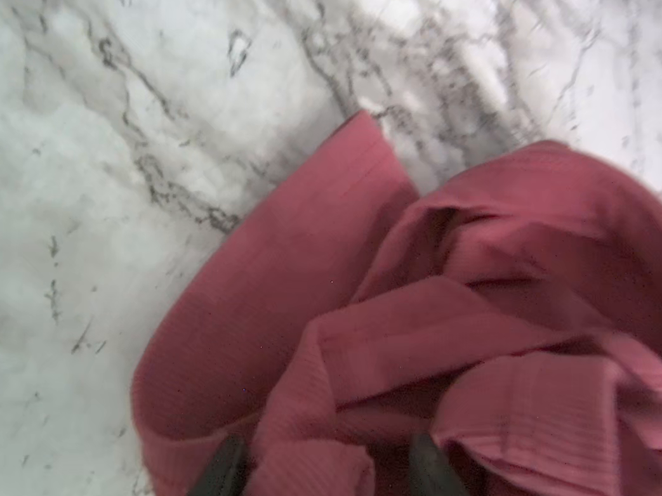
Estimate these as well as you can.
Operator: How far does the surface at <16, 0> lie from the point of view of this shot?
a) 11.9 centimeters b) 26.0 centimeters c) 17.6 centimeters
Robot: a
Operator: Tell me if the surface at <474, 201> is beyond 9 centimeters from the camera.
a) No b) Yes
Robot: b
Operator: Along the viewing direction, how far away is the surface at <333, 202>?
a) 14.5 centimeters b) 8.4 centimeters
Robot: a
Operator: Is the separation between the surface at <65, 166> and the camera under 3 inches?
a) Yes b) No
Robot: b
